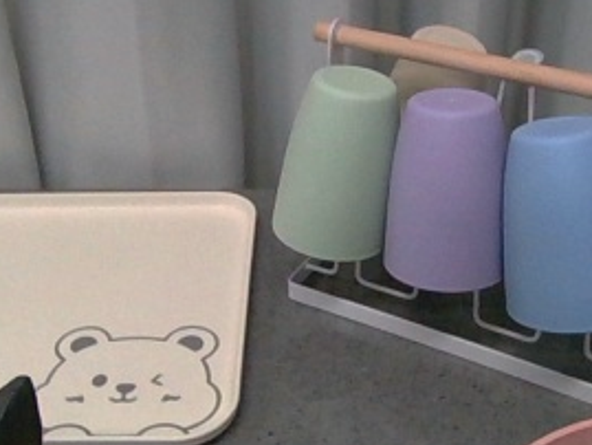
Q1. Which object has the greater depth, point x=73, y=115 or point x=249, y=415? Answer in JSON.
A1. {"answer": "point x=73, y=115"}

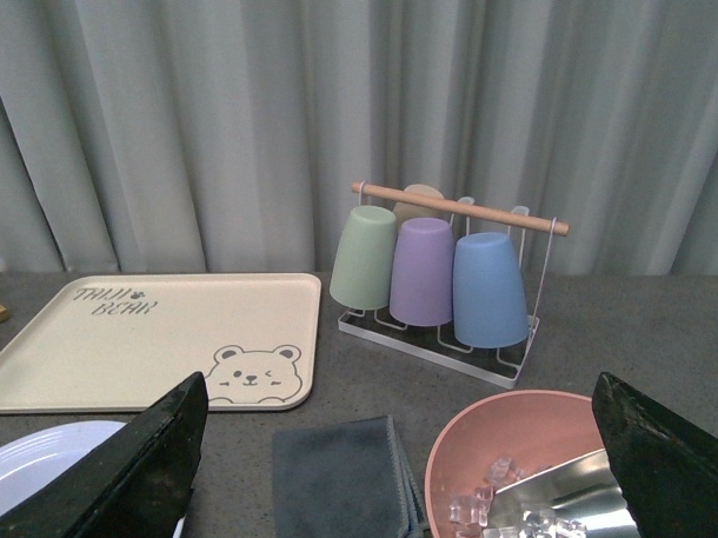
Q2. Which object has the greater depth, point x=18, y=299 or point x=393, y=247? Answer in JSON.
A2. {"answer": "point x=18, y=299"}

